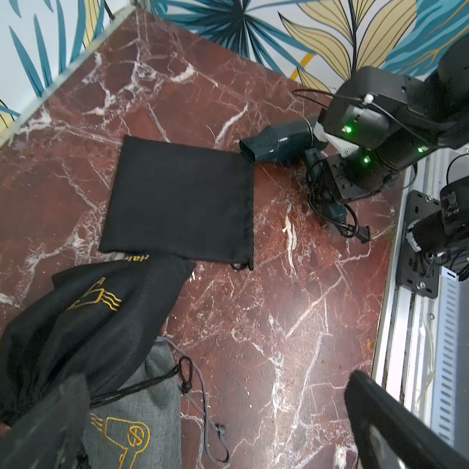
Prompt: closer to the fingertips — the printed black pouch seen at column 86, row 324 or the dark teal hair dryer?
Response: The printed black pouch

Prompt: I need the flat black pouch seen at column 179, row 203 lined up with the gripper without moving the gripper. Should I move it left or right, as it appears in the image?
Response: Right

Prompt: in the photo, does the flat black pouch seen at column 179, row 203 have to go down or up to get to the printed black pouch seen at column 86, row 324?
Response: Down

Prompt: If the robot picked up the flat black pouch seen at column 179, row 203 and set it down at the printed black pouch seen at column 86, row 324, would the object move farther from the camera or closer to the camera?
Response: Closer

